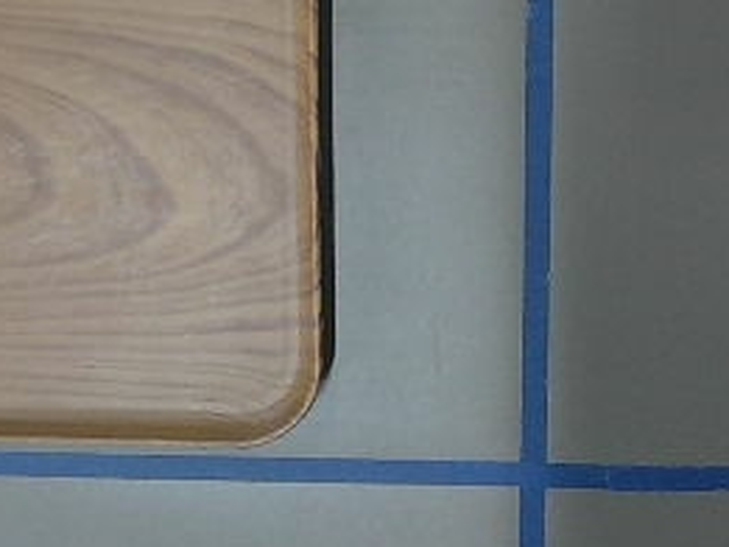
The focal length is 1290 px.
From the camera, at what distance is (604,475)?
1.664 feet

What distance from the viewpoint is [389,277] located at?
1.624 feet

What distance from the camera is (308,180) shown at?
48.6 cm

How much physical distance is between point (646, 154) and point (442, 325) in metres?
0.101

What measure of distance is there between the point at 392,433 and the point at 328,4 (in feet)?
0.551

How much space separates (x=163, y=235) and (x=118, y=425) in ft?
0.259

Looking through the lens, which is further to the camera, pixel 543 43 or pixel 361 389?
pixel 361 389

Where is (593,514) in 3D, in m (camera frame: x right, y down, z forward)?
(0.089, 0.093, 0.511)

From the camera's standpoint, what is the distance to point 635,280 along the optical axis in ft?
1.595

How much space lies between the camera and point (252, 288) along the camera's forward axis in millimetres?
499

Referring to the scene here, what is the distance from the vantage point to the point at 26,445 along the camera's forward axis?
525 mm

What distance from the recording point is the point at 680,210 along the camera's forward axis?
47.8 centimetres

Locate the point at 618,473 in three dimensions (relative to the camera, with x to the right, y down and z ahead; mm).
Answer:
(98, 76, 506)

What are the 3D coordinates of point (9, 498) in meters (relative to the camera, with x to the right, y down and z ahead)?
(-0.141, 0.089, 0.533)

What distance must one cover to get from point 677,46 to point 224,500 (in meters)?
0.249

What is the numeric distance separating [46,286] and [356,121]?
0.137 m

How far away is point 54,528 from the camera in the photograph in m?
0.534

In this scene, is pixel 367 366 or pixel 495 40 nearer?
pixel 495 40

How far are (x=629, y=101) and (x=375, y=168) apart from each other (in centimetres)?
9.8

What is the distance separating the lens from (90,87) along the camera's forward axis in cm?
48.5
